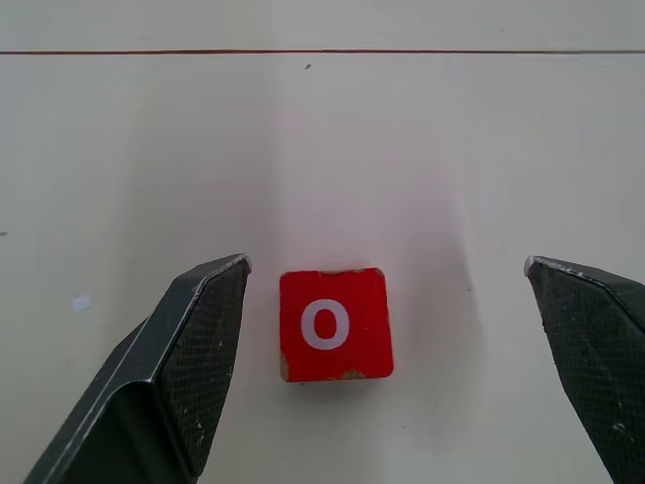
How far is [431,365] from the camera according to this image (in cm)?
11.2

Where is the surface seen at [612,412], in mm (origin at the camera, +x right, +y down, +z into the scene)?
(52, 30, 69)

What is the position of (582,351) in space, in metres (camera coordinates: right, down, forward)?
(0.051, 0.021, 0.076)

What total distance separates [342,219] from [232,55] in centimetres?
7.7

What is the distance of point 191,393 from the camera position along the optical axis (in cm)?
6.6

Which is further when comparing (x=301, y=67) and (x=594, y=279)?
(x=301, y=67)

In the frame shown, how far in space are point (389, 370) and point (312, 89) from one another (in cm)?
10.0

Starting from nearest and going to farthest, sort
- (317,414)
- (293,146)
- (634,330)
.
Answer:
(634,330) < (317,414) < (293,146)

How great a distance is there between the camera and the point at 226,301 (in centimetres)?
8.6

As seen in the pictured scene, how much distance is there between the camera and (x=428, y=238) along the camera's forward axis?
12.6 cm

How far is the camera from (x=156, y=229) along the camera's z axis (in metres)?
0.122

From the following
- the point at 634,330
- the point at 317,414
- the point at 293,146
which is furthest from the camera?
the point at 293,146

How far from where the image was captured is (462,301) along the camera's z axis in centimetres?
11.9

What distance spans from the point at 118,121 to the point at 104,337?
7.2cm

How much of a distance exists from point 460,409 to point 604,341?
0.049m

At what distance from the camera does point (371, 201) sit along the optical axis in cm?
12.9

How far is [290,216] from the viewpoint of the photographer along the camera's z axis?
126 mm

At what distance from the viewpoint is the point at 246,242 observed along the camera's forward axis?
0.401 ft

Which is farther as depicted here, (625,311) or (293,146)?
(293,146)

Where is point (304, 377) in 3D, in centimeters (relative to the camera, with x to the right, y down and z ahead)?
(-0.3, 3.4, 10.0)

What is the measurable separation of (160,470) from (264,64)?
0.436 feet

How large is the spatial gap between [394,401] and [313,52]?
125 millimetres

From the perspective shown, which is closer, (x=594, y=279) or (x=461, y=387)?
(x=594, y=279)
